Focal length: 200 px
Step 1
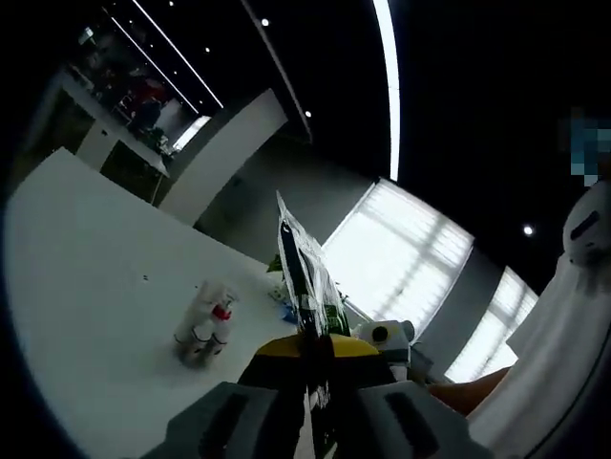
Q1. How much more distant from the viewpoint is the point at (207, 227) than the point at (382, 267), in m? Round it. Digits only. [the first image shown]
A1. 0.9

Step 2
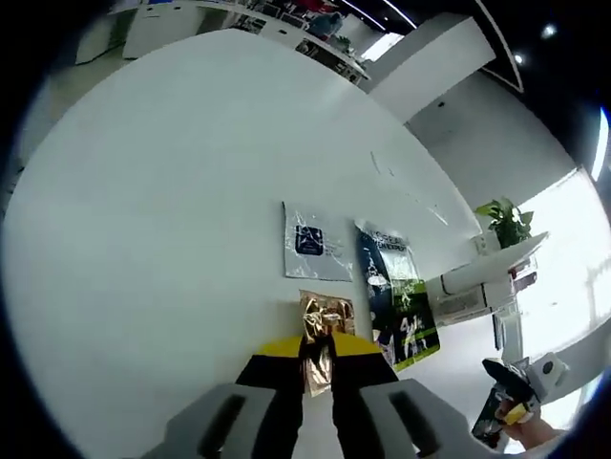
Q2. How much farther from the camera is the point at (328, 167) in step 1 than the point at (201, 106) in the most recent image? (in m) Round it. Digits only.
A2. 3.0

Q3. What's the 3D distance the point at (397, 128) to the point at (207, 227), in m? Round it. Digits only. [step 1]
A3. 3.4

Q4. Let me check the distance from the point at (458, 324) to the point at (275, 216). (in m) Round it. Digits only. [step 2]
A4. 0.4

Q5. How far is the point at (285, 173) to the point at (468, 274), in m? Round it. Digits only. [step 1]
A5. 3.2

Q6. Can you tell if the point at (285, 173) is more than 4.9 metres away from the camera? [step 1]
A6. no

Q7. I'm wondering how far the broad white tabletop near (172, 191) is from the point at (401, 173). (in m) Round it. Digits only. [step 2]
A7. 0.4

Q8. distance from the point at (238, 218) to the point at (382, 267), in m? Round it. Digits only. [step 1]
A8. 2.4

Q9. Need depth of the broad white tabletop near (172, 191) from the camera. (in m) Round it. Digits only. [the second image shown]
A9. 0.1

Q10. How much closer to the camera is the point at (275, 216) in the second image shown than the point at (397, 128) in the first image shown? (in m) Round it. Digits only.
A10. 1.5

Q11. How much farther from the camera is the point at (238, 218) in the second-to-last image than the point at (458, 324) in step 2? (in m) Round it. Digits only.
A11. 2.9

